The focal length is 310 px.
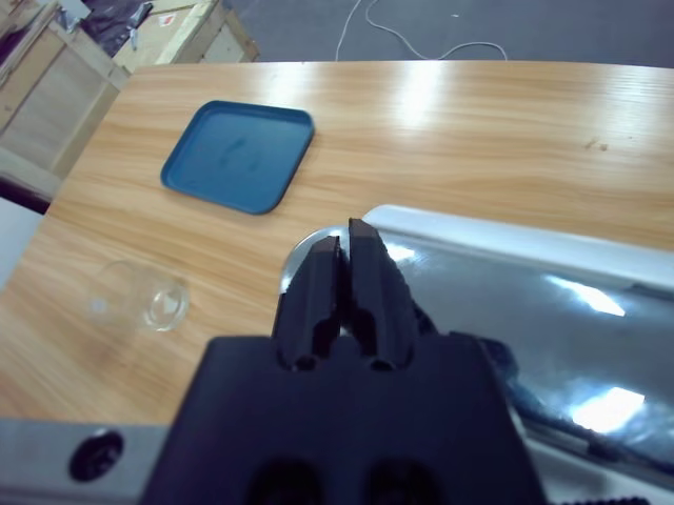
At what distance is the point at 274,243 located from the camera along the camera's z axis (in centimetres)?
38.1

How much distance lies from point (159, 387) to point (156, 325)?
0.250 ft

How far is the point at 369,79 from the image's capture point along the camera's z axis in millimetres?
414

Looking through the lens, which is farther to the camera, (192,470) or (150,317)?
(150,317)

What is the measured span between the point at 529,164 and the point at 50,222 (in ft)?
2.402

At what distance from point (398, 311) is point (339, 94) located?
424mm

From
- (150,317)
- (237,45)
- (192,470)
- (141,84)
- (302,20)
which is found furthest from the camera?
(302,20)

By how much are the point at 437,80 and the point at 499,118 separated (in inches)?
3.71

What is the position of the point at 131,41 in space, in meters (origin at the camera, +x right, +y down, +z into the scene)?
(-0.857, -0.902, 1.221)

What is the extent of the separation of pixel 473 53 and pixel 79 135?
5.013 ft

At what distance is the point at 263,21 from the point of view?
1818 millimetres

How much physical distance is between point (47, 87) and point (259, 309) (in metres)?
1.174

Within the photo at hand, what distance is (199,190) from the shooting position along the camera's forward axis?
17.44 inches

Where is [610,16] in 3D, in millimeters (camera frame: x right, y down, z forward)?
(1032, -977, 1154)

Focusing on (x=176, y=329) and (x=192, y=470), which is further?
(x=176, y=329)

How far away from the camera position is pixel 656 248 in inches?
10.27

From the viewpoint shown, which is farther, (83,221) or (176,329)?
(83,221)

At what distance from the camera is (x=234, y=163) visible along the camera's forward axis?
0.440m

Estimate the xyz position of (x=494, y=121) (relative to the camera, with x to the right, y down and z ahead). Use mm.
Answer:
(164, -160, 343)

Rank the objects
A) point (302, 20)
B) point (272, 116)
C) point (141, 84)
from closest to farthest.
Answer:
1. point (272, 116)
2. point (141, 84)
3. point (302, 20)

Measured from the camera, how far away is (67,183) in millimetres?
550

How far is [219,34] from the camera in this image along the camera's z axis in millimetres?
1154

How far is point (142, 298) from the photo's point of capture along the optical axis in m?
0.413
